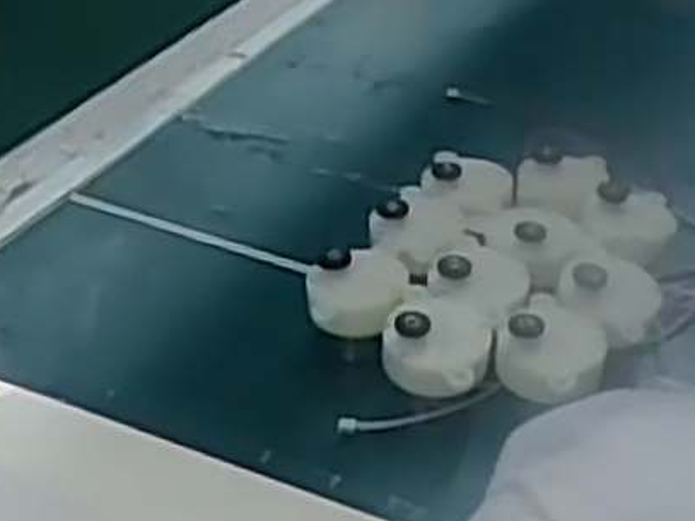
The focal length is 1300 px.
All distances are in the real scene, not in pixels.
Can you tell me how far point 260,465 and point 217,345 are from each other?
0.055 metres

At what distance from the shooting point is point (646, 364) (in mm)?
412

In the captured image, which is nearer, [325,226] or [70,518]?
[70,518]

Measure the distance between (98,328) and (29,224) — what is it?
2.79 inches

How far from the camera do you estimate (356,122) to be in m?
0.535

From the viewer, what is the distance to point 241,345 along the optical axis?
0.416m

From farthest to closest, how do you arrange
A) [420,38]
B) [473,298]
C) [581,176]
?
[420,38] > [581,176] > [473,298]

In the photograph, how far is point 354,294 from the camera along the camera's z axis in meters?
0.402

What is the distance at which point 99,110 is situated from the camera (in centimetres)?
54.1

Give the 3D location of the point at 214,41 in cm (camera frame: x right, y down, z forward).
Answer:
(-6.1, -9.9, 59.8)

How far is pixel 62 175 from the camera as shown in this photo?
0.501m

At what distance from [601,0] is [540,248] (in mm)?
271

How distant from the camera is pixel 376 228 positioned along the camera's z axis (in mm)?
434

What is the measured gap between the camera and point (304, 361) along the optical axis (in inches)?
16.02

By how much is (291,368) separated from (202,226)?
3.58 inches

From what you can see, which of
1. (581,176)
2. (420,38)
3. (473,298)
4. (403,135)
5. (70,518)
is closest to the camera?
(70,518)

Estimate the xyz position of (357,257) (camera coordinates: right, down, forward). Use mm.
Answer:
(3, -1, 414)

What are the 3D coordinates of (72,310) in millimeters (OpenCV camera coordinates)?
(-91, 17, 434)

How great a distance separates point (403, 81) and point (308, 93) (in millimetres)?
44

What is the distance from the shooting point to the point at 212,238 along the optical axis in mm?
470

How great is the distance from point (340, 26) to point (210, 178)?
0.484ft

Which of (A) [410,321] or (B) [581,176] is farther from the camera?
(B) [581,176]

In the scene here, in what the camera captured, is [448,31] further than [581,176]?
Yes
